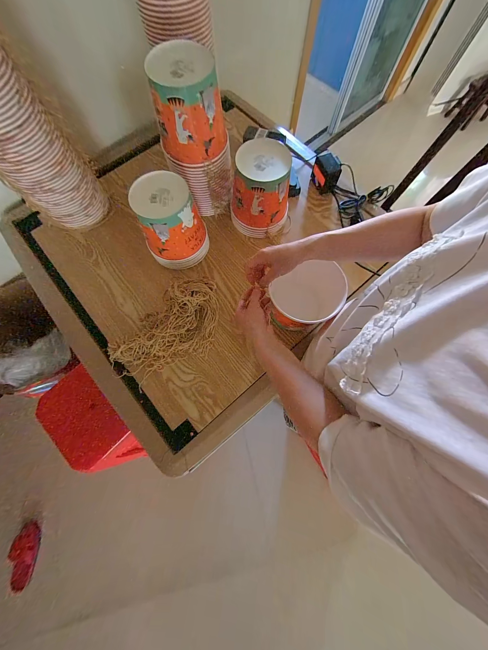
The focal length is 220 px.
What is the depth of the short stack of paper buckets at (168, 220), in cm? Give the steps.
Endpoints: (148, 172), (190, 267)
Real span ≈ 26.1 cm
Span in pixels = √((190 − 148)² + (267 − 172)²) = 104 px
Distance from the camera = focal length × real span / span in pixels = 220 × 26.1 / 104 = 55.2 cm
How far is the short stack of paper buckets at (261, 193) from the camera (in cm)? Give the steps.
Endpoints: (264, 137), (256, 237)
Real span ≈ 26.3 cm
Span in pixels = √((264 − 256)² + (237 − 137)²) = 100 px
Distance from the camera = focal length × real span / span in pixels = 220 × 26.3 / 100 = 57.9 cm
